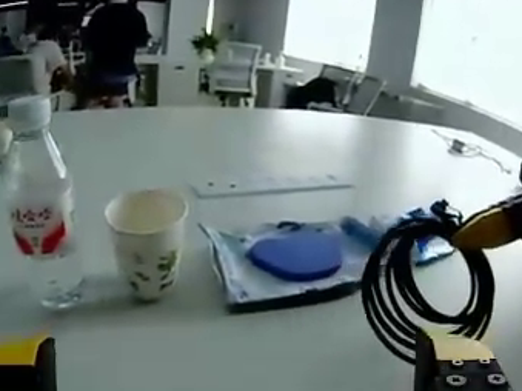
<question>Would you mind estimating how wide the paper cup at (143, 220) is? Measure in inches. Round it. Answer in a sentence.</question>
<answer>To fit around the paper cup at (143, 220), the fingers should spread 2 in.</answer>
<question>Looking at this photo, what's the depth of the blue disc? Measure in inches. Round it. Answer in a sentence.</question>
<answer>The camera sees the blue disc at a depth of 13 in.</answer>
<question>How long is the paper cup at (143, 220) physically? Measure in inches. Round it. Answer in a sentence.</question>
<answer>Based on the photo, the length of the paper cup at (143, 220) is estimated at 4 in.</answer>
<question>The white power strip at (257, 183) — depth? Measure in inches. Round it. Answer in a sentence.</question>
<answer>Relative to the camera, the white power strip at (257, 183) sits at a depth of 21 in.</answer>
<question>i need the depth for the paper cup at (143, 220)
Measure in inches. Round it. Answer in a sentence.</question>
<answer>Relative to the camera, the paper cup at (143, 220) sits at a depth of 11 in.</answer>
